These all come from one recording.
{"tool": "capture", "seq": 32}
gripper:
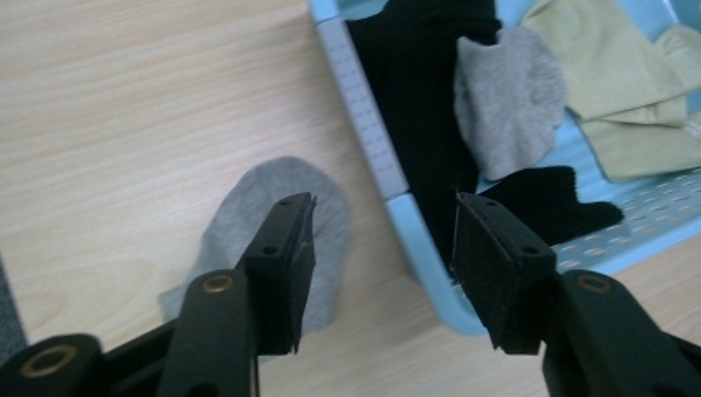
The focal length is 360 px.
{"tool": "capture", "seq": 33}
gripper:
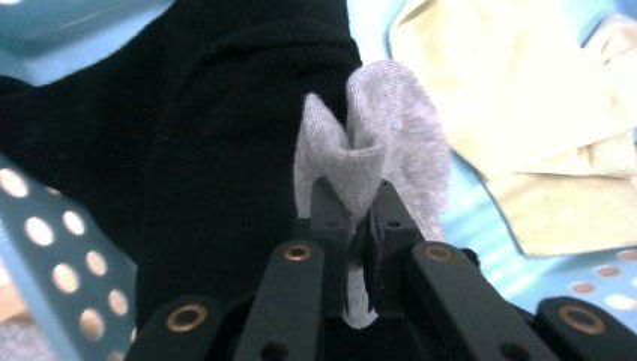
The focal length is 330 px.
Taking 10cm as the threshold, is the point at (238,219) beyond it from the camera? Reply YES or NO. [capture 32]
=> YES
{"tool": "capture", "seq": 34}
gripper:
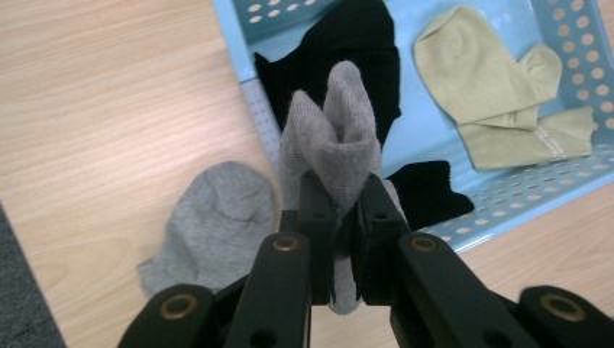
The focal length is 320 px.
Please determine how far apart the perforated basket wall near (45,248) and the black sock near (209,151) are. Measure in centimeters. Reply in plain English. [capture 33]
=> Best guess: 5.5cm.
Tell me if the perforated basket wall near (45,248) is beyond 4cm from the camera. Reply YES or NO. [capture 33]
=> YES
